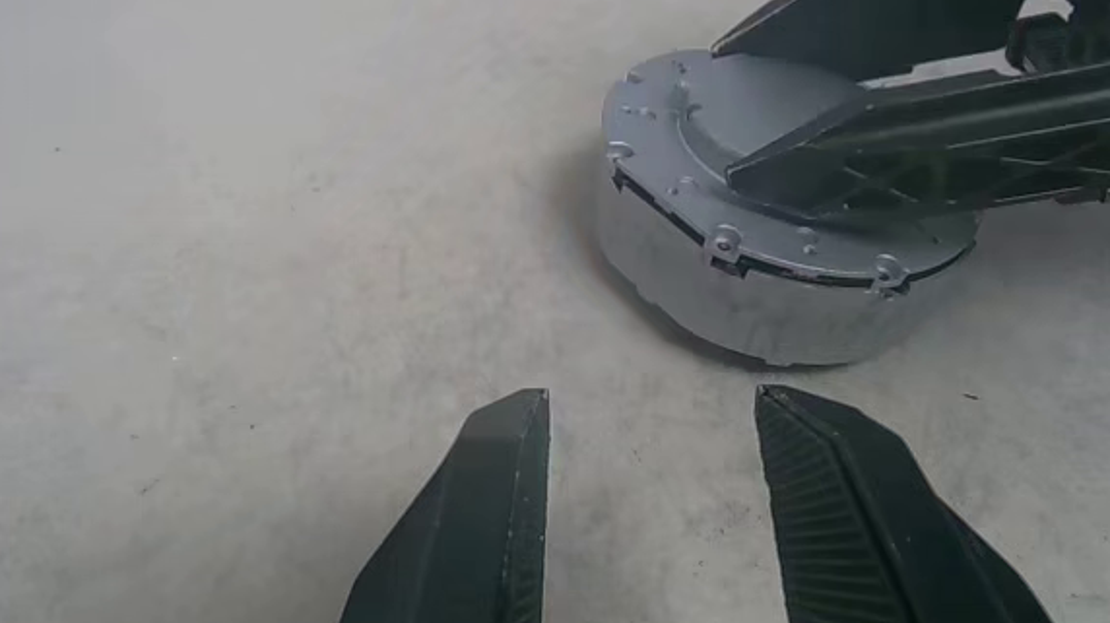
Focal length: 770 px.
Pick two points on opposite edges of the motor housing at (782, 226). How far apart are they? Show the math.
True size ≈ 8.5 cm
Opposite edges: (639, 66), (887, 344)
Size in the image = √((887 − 639)² + (344 − 66)²) = 373 px
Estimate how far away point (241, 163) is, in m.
0.191
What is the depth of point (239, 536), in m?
0.129
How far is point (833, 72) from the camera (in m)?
0.180
